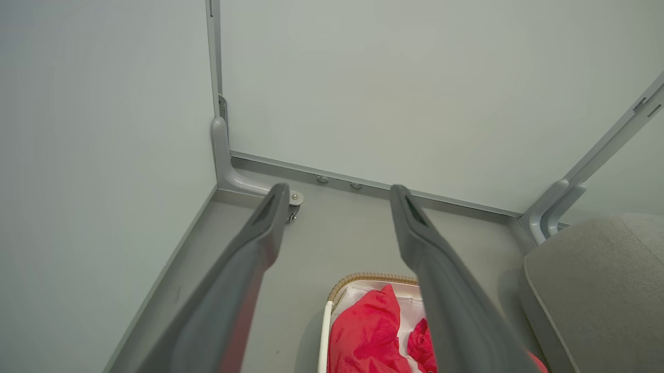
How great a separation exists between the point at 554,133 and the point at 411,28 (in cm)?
45.7

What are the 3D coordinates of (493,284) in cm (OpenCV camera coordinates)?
(42.4, 28.1, 66.1)

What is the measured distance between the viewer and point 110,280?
0.30m

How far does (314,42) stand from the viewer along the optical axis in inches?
20.03

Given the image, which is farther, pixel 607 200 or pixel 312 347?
pixel 607 200

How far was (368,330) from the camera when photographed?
1.204 feet

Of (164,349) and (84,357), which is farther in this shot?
(84,357)

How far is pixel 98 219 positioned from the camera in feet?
0.86

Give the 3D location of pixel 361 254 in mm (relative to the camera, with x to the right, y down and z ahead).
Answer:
(72, 192, 641)

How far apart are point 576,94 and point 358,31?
0.51m

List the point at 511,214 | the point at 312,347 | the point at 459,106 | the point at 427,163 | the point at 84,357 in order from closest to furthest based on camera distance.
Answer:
the point at 84,357 < the point at 312,347 < the point at 459,106 < the point at 427,163 < the point at 511,214

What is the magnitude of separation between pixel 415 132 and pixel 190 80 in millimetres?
494

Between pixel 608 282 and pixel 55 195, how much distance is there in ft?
2.49

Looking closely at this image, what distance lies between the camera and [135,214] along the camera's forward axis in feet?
1.06

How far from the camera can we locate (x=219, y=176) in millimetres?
574

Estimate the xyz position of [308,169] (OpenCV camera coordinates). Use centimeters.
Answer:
(-7.1, -2.8, 72.2)

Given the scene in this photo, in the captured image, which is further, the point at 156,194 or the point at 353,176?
the point at 353,176

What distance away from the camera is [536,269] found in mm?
546

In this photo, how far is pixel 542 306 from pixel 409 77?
559 millimetres

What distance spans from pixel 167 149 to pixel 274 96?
0.29 meters

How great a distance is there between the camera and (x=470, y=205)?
0.79 metres

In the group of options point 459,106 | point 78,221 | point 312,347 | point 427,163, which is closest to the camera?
point 78,221

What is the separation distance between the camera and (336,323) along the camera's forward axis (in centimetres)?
37.2
